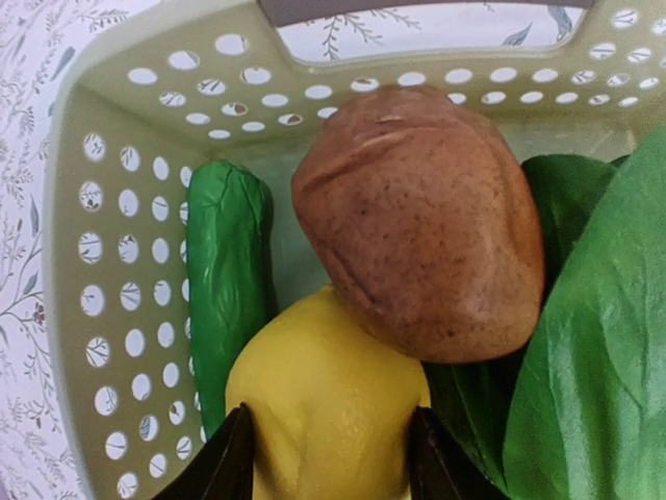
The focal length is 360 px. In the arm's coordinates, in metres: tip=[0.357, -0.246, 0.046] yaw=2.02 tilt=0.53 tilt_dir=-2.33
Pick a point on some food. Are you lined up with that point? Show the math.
Food: pixel (331, 396)
Where the gripper would land: (331, 425)
Gap right in the picture ≈ 0.005 m
Gap up in the picture ≈ 0.018 m
Picture right, in the arm's axes = (cos(yaw), sin(yaw)) = (cos(2.02), sin(2.02)) = (-0.434, 0.901)
Picture up, in the arm's axes = (-sin(yaw), cos(yaw)) = (-0.901, -0.434)
Move = gap right * picture right + gap up * picture up = 0.005 * (-0.434, 0.901) + 0.018 * (-0.901, -0.434) = (-0.018, -0.003) m
Goal = tip + move = (0.357, -0.246) + (-0.018, -0.003) = (0.339, -0.249) m
Distance to move = sqrt((-0.018)^2 + (-0.003)^2) = 0.018 m
Lined up (within 0.02 m)? 0.018 < 0.02, so yes
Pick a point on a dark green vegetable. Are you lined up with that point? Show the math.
Dark green vegetable: pixel (227, 242)
Where the gripper would land: (331, 425)
Gap right in the picture ≈ -0.039 m
Gap up in the picture ≈ 0.054 m
Picture right, in the arm's axes = (cos(yaw), sin(yaw)) = (cos(2.02), sin(2.02)) = (-0.434, 0.901)
Picture up, in the arm's axes = (-sin(yaw), cos(yaw)) = (-0.901, -0.434)
Move = gap right * picture right + gap up * picture up = -0.039 * (-0.434, 0.901) + 0.054 * (-0.901, -0.434) = (-0.032, -0.059) m
Goal = tip + move = (0.357, -0.246) + (-0.032, -0.059) = (0.325, -0.305) m
Distance to move = sqrt((-0.032)^2 + (-0.059)^2) = 0.067 m
Lined up (within 0.02 m)? 0.067 >= 0.02, so no
